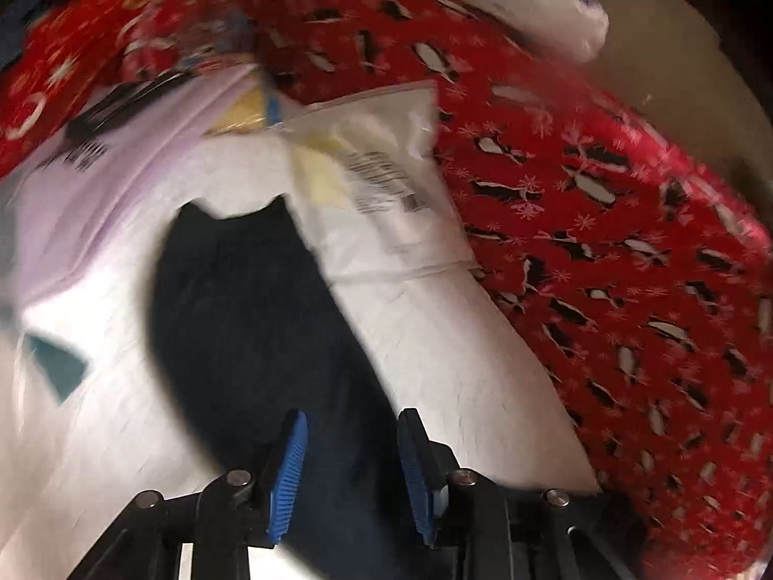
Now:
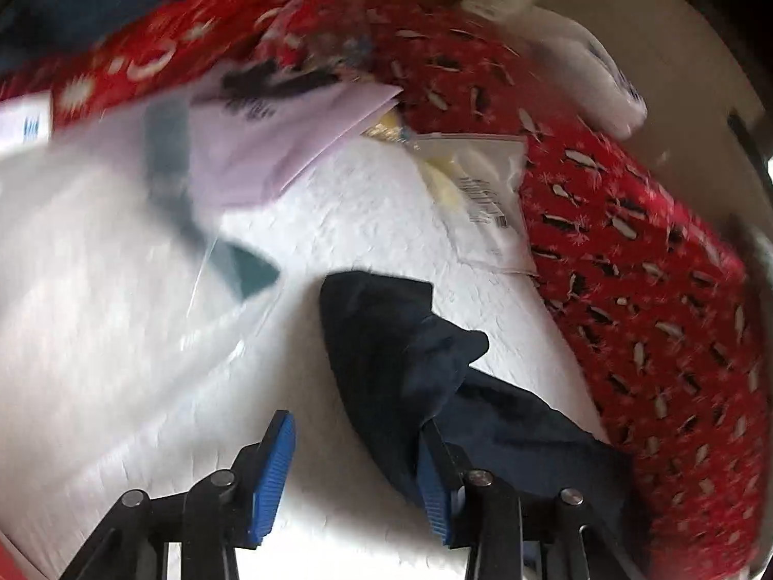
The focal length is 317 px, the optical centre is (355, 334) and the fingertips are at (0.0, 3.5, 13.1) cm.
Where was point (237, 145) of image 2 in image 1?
[64, 208]
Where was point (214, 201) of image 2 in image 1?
[35, 295]
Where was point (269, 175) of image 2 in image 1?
[76, 241]
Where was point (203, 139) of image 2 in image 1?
[39, 211]
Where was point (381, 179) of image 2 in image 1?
[223, 191]
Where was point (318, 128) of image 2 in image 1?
[138, 156]
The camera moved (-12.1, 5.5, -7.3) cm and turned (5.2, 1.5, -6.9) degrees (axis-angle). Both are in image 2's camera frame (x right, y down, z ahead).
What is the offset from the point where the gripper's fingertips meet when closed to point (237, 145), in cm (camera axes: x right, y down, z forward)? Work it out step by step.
Same point in image 1: (64, 208)
Lens distortion: too large to triangulate
Estimated depth ≈ 23.3 cm
Right of the camera ≈ -10.5 cm
Down from the camera ≈ -16.9 cm
From the fingertips = (right, down, depth) − fingertips = (-10.5, -16.9, 23.3) − (0.0, 3.5, 13.1) = (-10.5, -20.4, 10.2) cm
Between the fingers? no
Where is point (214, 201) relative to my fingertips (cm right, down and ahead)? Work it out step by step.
Same point in image 1: (35, 295)
Lens distortion: too large to triangulate
Estimated depth ≈ 20.6 cm
Right of the camera ≈ -10.5 cm
Down from the camera ≈ -9.9 cm
From the fingertips = (right, down, depth) − fingertips = (-10.5, -9.9, 20.6) − (0.0, 3.5, 13.1) = (-10.5, -13.4, 7.5) cm
Between the fingers? no
